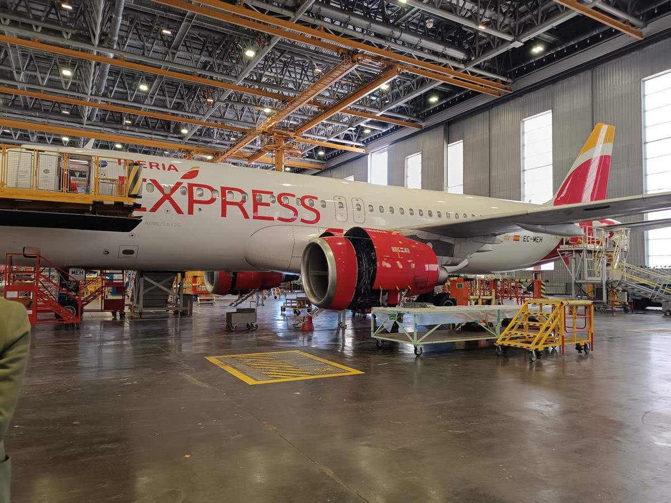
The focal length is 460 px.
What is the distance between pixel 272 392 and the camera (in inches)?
209

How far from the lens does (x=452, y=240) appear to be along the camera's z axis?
11414mm

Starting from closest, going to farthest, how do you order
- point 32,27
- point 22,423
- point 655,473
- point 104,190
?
point 655,473, point 22,423, point 104,190, point 32,27

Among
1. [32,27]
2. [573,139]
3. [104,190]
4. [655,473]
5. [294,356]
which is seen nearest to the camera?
[655,473]

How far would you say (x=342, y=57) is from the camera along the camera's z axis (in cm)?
1981

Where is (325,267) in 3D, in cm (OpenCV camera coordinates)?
(-21, 35, 968)

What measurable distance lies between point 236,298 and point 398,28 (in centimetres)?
2157

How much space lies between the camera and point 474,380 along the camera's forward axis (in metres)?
6.05

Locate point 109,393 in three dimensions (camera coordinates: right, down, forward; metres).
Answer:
(-2.57, 1.62, 5.20)

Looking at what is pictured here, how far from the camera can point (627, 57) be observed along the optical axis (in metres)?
19.4

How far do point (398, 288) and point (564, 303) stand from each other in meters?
2.91

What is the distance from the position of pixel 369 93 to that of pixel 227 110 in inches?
386

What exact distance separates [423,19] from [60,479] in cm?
2128

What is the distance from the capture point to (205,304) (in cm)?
2425

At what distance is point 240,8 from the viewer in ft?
49.0

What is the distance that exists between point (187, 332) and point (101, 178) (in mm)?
3994

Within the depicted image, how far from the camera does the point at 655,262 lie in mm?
19234

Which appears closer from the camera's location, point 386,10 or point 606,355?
point 606,355

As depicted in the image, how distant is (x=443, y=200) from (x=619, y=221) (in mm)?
11408

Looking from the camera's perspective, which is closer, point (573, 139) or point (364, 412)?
point (364, 412)

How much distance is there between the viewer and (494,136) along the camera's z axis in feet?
83.4

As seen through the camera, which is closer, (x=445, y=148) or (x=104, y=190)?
(x=104, y=190)

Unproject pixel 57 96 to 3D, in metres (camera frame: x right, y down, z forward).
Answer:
(-13.08, -7.31, 21.56)
